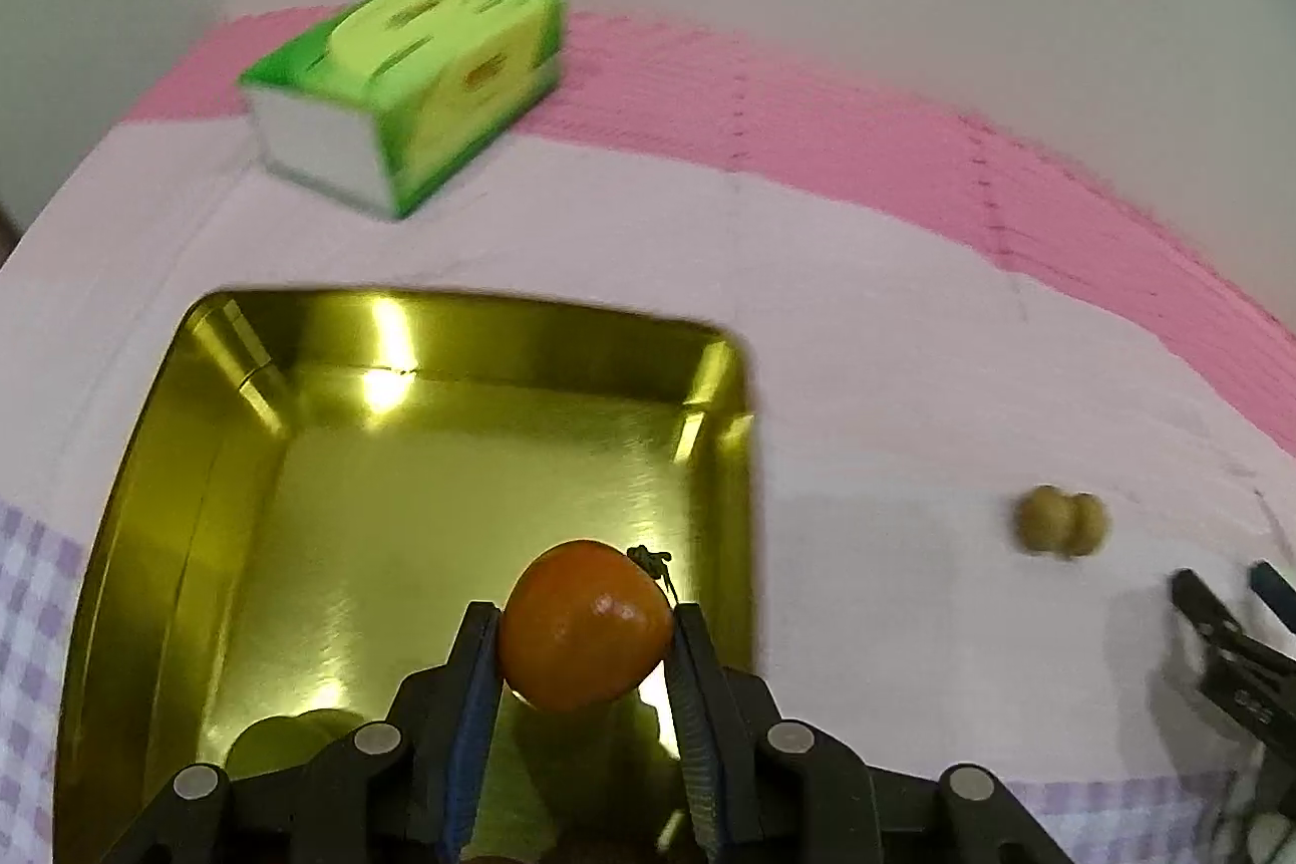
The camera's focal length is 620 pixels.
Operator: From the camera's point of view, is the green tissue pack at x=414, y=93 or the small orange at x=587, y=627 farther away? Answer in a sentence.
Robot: When the small orange at x=587, y=627 and the green tissue pack at x=414, y=93 are compared by camera distance, the farther is the green tissue pack.
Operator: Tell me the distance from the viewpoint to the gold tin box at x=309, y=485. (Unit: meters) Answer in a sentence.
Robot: The z-distance from the camera to the gold tin box at x=309, y=485 is 0.194m.
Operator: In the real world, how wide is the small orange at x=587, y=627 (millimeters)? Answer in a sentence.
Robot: To fit around the small orange at x=587, y=627, the fingers should spread 31mm.
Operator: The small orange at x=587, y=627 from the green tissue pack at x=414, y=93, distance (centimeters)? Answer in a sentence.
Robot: The straight-line distance between the small orange at x=587, y=627 and the green tissue pack at x=414, y=93 is 21.1cm.
